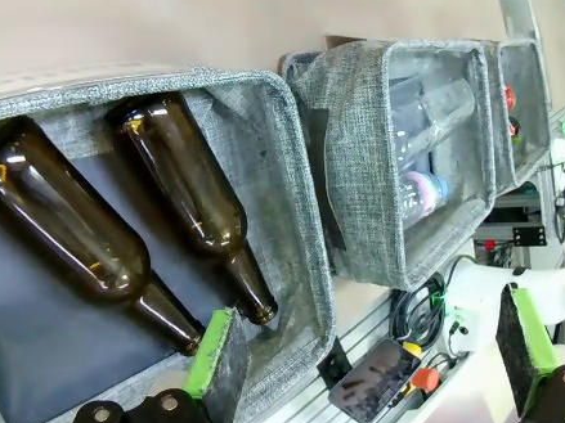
how far is it the spot at pixel (46, 16) to the spot at pixel (75, 48)
[cm] Tell me briefly. Around 3.1 cm.
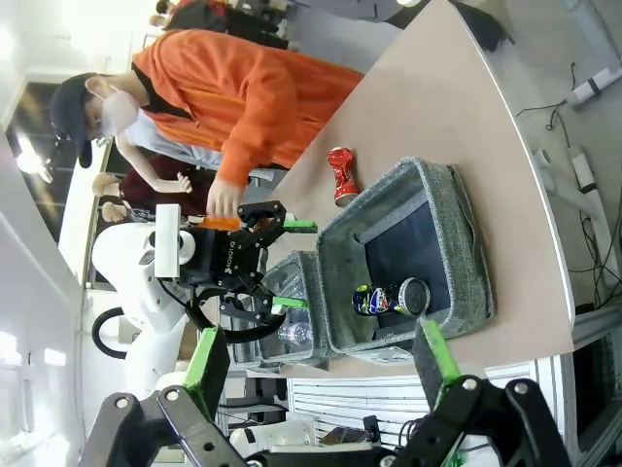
how far is it the spot at pixel (315, 28) to the spot at pixel (146, 33)
[cm] Tell me briefly. Around 285.3 cm.
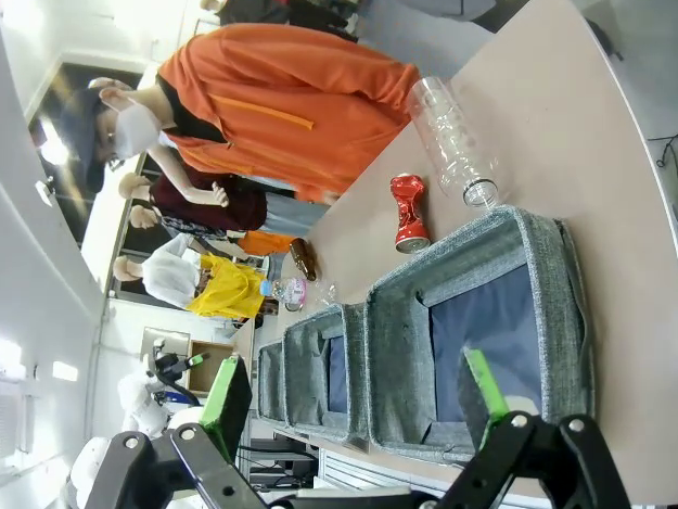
how far is it the spot at pixel (182, 328) to the spot at pixel (486, 22)
[cm] Tell me briefly. Around 535.0 cm.
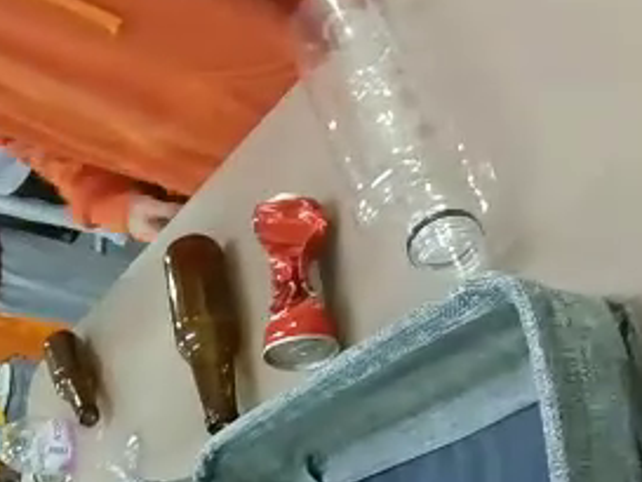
how far is it the spot at pixel (567, 407) to the spot at pixel (457, 8)
[cm] Tell me briefly. Around 33.0 cm.
